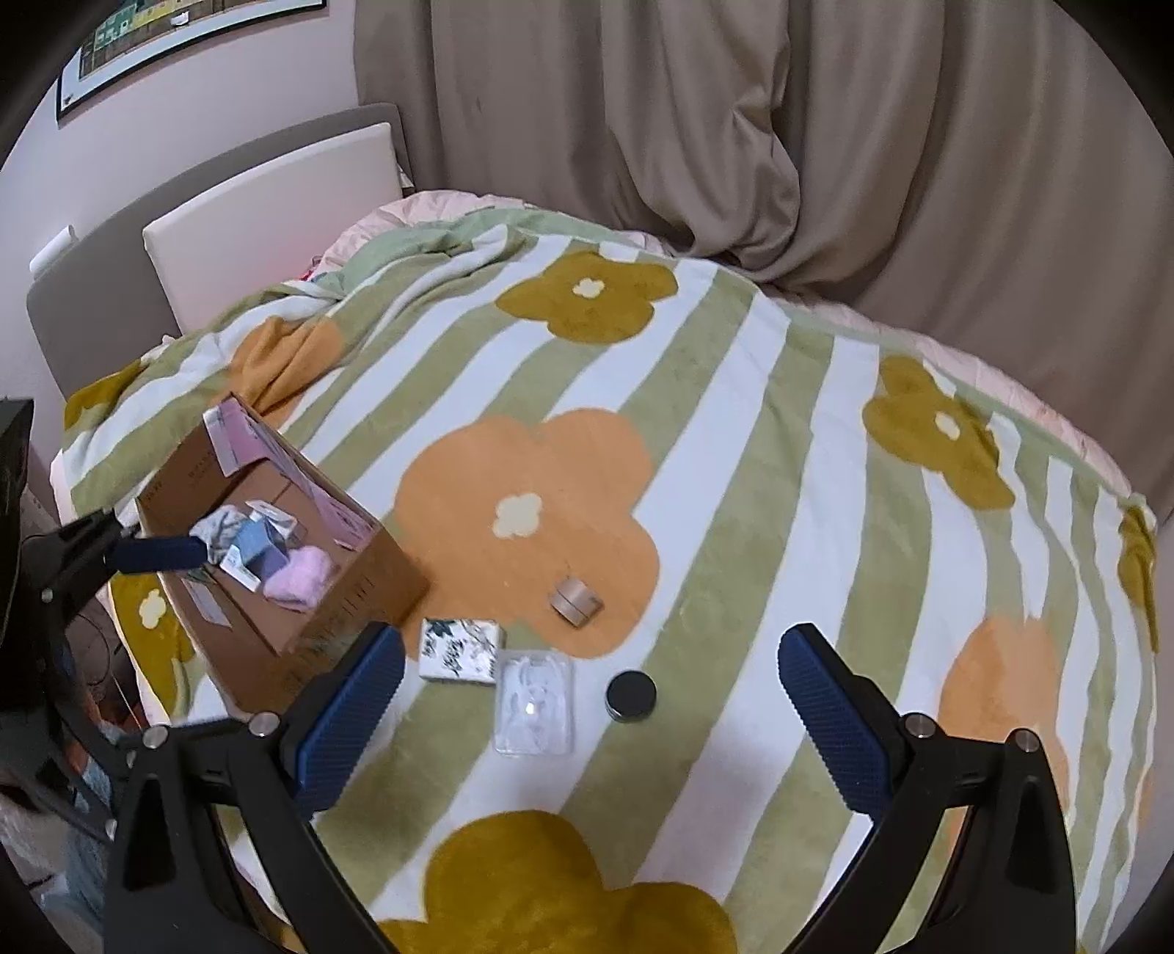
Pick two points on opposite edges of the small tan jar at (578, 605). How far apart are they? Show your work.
Actual size: about 3.6 cm
Opposite edges: (557, 588), (593, 617)
Size in the image = sqrt((593 - 557)^2 + (617 - 588)^2) = 46 px
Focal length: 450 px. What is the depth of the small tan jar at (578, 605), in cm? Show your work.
Depth = focal length * actual size / size in the image = 450 * 3.6 / 46 = 35.2 cm
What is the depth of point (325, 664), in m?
0.270
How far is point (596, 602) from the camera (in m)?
0.338
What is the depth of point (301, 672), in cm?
24.8
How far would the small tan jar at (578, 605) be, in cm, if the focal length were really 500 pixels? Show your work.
Depth = focal length * actual size / size in the image = 500 * 3.6 / 46 = 39.1 cm
